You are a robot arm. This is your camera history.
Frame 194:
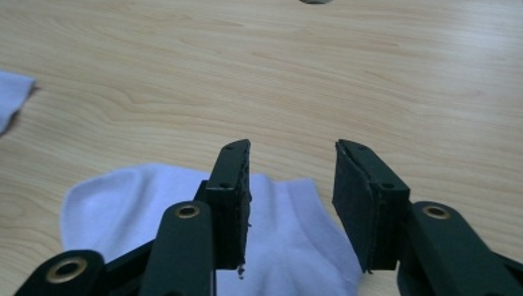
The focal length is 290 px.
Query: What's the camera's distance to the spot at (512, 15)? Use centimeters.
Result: 32.6cm.
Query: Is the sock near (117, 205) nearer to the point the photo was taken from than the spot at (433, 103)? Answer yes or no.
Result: Yes.
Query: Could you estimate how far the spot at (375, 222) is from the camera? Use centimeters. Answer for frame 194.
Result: 7.4cm.
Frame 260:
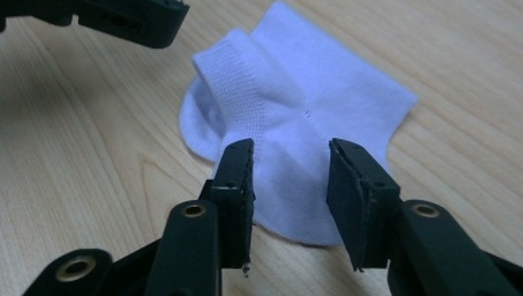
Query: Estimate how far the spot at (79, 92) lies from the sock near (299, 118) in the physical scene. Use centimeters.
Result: 12.8cm.
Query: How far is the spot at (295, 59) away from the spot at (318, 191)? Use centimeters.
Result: 6.0cm.
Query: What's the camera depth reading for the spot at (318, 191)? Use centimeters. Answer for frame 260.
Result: 11.5cm.
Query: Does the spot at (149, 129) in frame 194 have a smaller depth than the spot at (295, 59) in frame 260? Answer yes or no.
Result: No.
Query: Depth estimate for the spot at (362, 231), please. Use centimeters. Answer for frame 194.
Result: 8.1cm.
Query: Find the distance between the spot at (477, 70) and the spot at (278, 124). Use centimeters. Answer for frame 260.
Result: 11.1cm.
